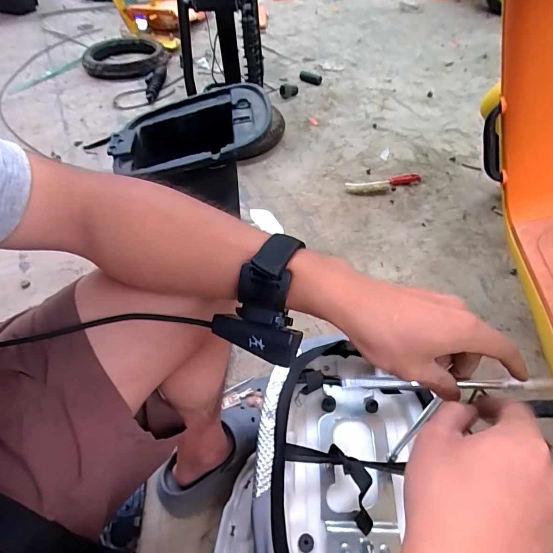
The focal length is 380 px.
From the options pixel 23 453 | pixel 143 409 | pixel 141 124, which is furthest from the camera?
pixel 141 124

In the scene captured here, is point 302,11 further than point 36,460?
Yes

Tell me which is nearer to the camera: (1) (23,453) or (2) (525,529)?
(2) (525,529)

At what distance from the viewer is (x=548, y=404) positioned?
58.0 centimetres

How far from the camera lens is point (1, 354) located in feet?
1.066

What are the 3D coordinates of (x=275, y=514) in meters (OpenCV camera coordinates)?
(-0.001, 0.289, 0.455)

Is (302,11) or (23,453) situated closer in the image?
(23,453)

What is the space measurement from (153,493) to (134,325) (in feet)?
1.395

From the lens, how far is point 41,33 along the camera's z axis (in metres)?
1.619

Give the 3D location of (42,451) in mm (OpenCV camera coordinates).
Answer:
(-200, 150, 327)

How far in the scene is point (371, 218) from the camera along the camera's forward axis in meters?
0.999

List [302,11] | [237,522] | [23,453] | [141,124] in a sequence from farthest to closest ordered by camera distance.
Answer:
[302,11], [141,124], [237,522], [23,453]

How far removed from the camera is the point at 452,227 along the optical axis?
3.207ft

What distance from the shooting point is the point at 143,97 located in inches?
52.87

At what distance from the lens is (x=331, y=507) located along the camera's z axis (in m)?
0.502

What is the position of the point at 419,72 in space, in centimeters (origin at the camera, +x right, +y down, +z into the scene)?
(56.8, -80.7, 149.2)

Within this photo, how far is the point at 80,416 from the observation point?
33.4 cm

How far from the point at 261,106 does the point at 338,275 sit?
20.68 inches

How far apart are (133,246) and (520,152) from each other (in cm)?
68.9

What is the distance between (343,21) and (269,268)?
2.015 m

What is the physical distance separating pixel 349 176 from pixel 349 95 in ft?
1.496

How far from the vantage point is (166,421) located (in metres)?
0.472

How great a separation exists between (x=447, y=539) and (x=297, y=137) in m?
1.187
